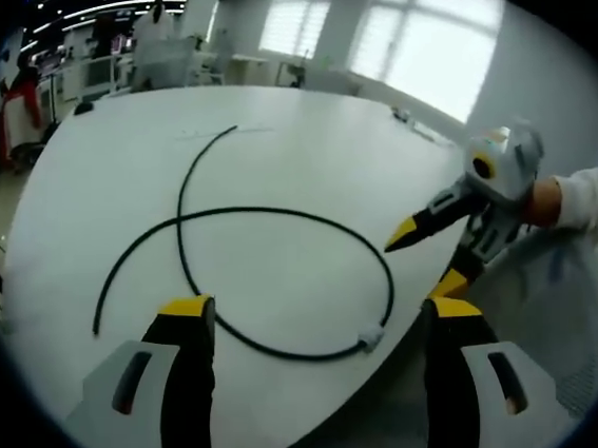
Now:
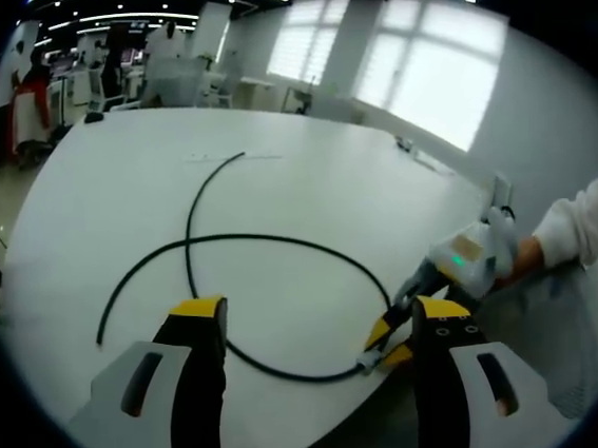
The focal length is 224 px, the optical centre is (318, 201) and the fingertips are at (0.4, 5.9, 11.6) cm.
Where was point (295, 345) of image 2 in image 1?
[294, 323]
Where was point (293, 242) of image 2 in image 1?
[288, 214]
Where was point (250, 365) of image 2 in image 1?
[247, 345]
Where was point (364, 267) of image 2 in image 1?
[363, 237]
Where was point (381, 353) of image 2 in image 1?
[383, 329]
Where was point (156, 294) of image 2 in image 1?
[151, 276]
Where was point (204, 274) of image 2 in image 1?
[196, 253]
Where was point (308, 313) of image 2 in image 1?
[306, 288]
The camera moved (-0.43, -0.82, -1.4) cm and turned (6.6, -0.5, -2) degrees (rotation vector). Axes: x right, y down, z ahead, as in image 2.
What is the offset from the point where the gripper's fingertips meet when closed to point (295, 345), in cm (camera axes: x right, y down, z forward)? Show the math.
Same point in image 1: (294, 323)
Lens distortion: too large to triangulate
Depth: about 21.0 cm
Right of the camera: about -2.5 cm
Down from the camera: about 15.9 cm
Offset = (right, down, depth) - fingertips = (-2.5, 15.9, 21.0) - (0.4, 5.9, 11.6) = (-2.9, 10.0, 9.4) cm
Would the fingertips close on that exact spot? no
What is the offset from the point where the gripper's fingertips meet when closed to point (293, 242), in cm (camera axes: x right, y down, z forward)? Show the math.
Same point in image 1: (288, 214)
Lens distortion: small
Corrected for the turn = (288, 214) rotated by (-6.6, 0.5, 2) degrees = (289, 239)
Disparity in x = 289 - 293 = -4 px, too small to triangulate
Depth: about 35.8 cm
Right of the camera = (x - centre x) * depth / focal length = (293 - 318) * 35.8 / 224 = -4.0 cm
Down from the camera = (y - centre y) * depth / focal length = (242 - 201) * 35.8 / 224 = 6.6 cm
Offset = (right, down, depth) - fingertips = (-4.0, 6.6, 35.8) - (0.4, 5.9, 11.6) = (-4.4, 0.7, 24.2) cm
Would the fingertips close on that exact spot? no
